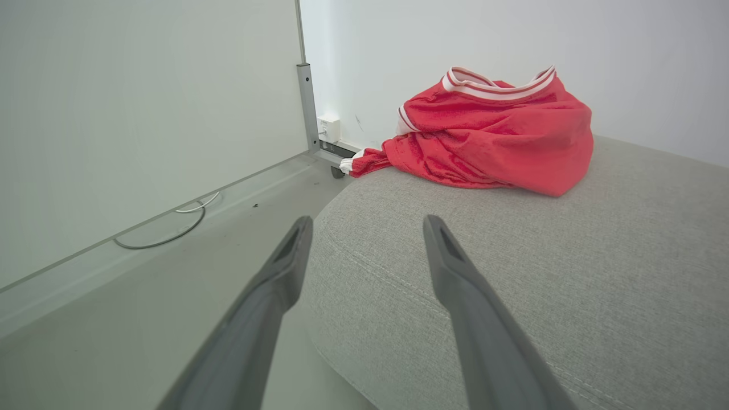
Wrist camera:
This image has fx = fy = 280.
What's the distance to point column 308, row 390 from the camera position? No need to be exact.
That's 42 centimeters.
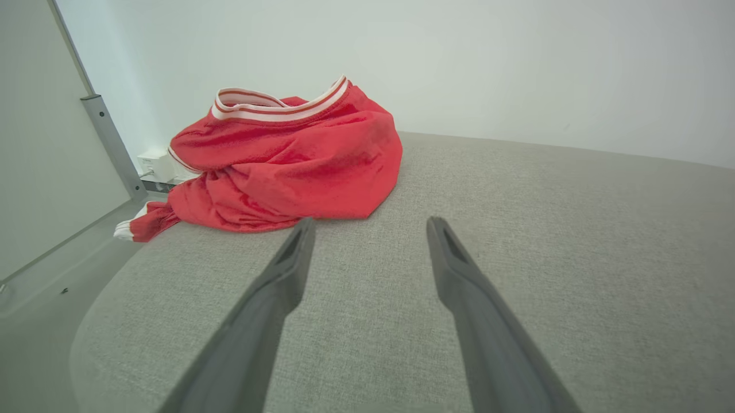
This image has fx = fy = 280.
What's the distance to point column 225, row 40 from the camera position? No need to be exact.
That's 68 centimeters.
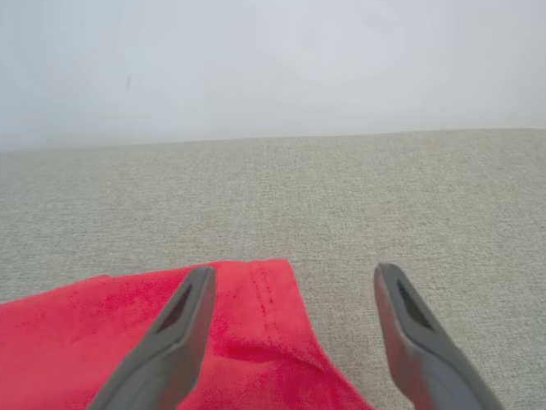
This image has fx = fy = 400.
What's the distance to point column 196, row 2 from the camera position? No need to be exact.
That's 45 centimeters.
